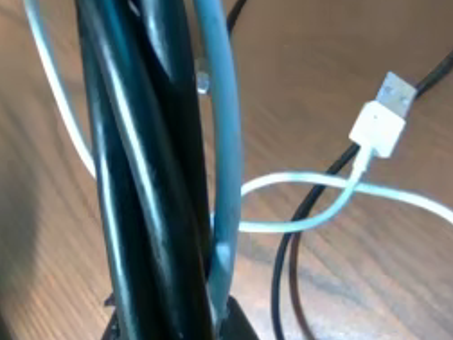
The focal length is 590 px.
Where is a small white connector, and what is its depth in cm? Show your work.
Location: (378, 126)
Edges: (369, 145), (402, 79)
Size in the image = √((402 − 369)² + (145 − 79)²) = 74 px
Physical size ≈ 4.3 cm
Depth = focal length × physical size ÷ size in the image = 590 × 4.3 ÷ 74 = 34.3 cm
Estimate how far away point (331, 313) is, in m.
0.317
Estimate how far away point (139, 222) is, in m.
0.072
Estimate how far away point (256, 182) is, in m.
0.367
